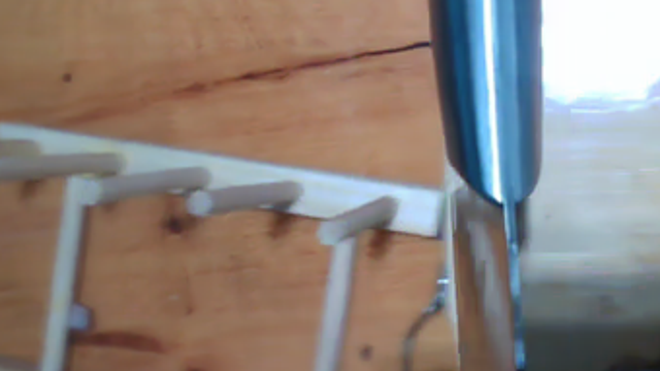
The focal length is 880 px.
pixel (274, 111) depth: 39.7 centimeters.
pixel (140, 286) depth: 41.8 centimeters.
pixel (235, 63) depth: 40.1 centimeters.
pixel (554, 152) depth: 34.9 centimeters.
